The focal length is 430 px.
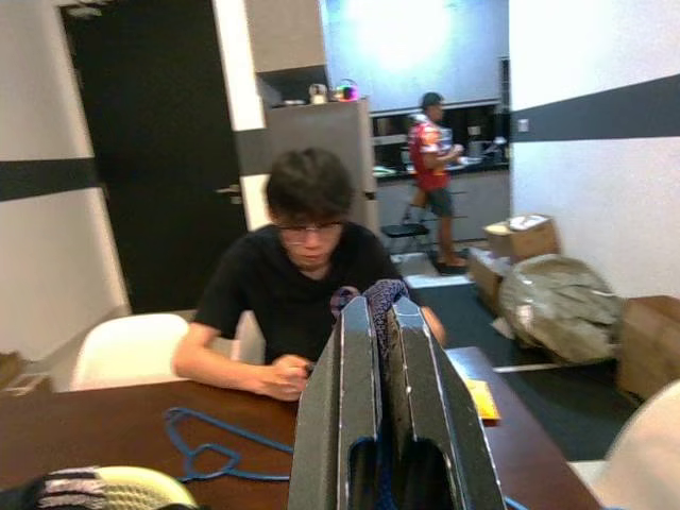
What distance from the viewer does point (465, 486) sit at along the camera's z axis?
2.46 inches

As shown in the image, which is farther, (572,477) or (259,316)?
(259,316)

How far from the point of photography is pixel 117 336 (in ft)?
3.330

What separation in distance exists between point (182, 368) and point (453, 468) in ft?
2.981

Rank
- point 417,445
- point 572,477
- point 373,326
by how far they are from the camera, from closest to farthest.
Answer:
point 417,445 → point 373,326 → point 572,477

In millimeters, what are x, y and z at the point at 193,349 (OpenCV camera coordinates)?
(-313, 200, 900)

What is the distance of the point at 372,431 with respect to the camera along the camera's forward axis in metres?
0.067

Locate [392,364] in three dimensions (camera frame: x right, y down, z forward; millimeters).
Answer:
(10, 22, 85)

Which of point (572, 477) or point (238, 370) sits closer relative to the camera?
point (572, 477)

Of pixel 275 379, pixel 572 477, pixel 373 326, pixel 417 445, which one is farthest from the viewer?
pixel 275 379

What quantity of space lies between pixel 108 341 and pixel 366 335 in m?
1.096

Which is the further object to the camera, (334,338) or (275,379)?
(275,379)

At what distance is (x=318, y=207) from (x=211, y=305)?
0.350m

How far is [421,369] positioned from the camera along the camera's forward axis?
78 millimetres

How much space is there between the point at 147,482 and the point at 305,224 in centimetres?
47.9

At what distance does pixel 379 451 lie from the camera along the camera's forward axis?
6.7 centimetres

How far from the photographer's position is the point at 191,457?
26.11 inches

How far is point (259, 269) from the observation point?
3.125 ft

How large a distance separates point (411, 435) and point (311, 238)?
0.764 m

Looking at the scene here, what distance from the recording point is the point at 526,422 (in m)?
0.663

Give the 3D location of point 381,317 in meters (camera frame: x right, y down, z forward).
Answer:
(0.009, 0.014, 0.098)

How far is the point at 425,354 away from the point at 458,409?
0.011 metres

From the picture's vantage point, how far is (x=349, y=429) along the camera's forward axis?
0.067m
